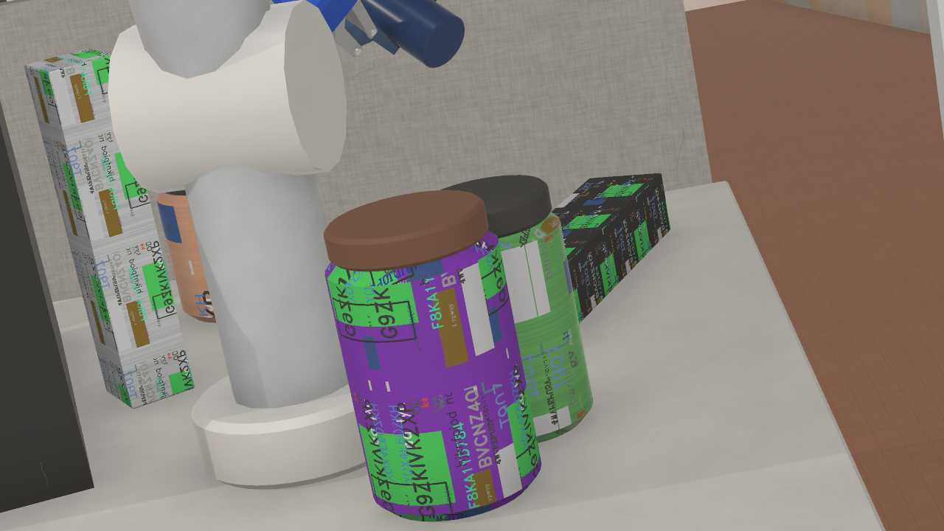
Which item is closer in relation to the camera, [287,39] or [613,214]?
[287,39]

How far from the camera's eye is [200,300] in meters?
1.297

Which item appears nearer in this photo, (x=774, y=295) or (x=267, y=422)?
(x=267, y=422)

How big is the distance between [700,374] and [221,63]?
0.951 ft

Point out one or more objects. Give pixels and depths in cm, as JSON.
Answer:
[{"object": "cylinder", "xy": [419, 28], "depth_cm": 127.8}, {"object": "box", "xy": [109, 232], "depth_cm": 115.0}]

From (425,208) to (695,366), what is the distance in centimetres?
20.6

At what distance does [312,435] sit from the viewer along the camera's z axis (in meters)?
1.006

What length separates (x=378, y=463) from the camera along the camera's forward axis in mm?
944

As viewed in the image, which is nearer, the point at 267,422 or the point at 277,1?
the point at 267,422

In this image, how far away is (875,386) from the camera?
9.362 ft

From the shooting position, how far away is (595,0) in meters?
1.682

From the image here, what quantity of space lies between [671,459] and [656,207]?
0.352 metres

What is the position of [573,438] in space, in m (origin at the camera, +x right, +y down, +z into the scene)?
(0.049, 0.084, 1.008)

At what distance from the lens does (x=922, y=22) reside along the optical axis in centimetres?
488.1

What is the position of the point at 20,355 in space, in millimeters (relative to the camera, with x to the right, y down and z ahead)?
(-226, 45, 1042)

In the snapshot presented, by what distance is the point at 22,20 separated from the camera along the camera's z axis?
1689 millimetres

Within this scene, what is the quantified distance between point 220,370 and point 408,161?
53.9cm

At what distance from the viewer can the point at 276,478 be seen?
1.012 metres
